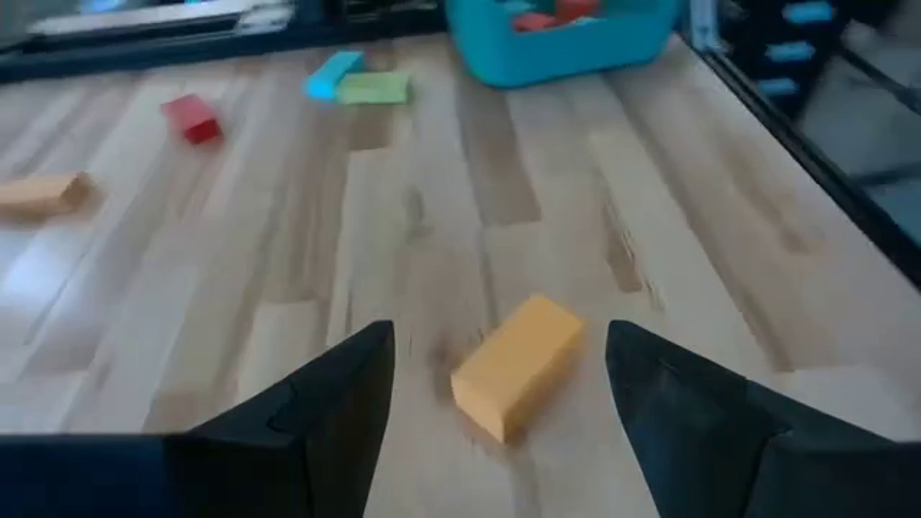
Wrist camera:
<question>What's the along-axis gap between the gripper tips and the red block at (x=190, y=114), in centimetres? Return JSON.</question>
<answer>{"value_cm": 32.3}</answer>
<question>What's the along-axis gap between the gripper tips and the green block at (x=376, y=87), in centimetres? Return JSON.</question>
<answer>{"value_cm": 33.6}</answer>
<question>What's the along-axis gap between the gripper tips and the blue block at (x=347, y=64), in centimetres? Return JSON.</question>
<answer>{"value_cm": 37.4}</answer>
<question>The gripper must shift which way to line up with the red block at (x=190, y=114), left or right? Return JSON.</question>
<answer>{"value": "left"}</answer>
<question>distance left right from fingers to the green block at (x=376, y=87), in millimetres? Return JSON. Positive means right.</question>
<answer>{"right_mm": -87}</answer>
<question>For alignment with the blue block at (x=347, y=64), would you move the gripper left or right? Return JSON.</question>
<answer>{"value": "left"}</answer>
